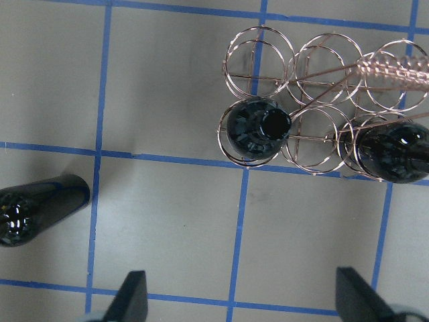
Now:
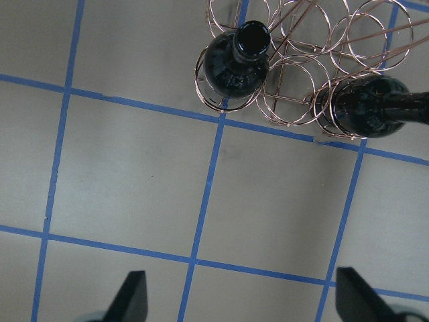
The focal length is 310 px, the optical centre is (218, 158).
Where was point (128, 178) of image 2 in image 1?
[162, 230]
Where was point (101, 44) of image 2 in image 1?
[125, 107]
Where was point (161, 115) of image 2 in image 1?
[188, 166]
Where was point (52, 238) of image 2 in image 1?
[95, 292]
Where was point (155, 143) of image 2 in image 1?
[185, 194]
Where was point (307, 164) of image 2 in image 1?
[336, 200]
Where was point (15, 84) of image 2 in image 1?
[50, 152]
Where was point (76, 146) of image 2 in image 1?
[111, 204]
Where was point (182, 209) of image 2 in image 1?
[216, 255]
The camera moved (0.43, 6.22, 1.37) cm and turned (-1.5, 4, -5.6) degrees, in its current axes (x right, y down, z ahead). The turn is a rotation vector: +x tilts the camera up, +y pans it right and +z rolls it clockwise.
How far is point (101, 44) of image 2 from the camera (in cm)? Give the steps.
Match in image 1: (125, 107)
Lens distortion: small
With the camera's turn undone = (125, 107) rotated by (1.5, -4, 5.6) degrees = (106, 87)
Shift in y = 87 − 44 = 43 px
Pixels from centre = 87 − 158 = -71 px
Depth = (focal length × move down − pixels from centre × move ahead) ÷ shift = (310 × 6.22 − (-71) × 1.37) ÷ 43 = (1928.2 − (-97.27)) ÷ 43 = 2025.47 ÷ 43 = 47.1 cm
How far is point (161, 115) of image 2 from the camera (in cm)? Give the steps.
Match in image 1: (188, 166)
Lens distortion: small
With the camera's turn undone = (188, 166) rotated by (1.5, -4, 5.6) degrees = (166, 154)
Shift in y = 154 − 115 = 39 px
Pixels from centre = 154 − 158 = -4 px
Depth = (focal length × move down − pixels from centre × move ahead) ÷ shift = (310 × 6.22 − (-4) × 1.37) ÷ 39 = (1928.2 − (-5.48)) ÷ 39 = 1933.68 ÷ 39 = 49.6 cm
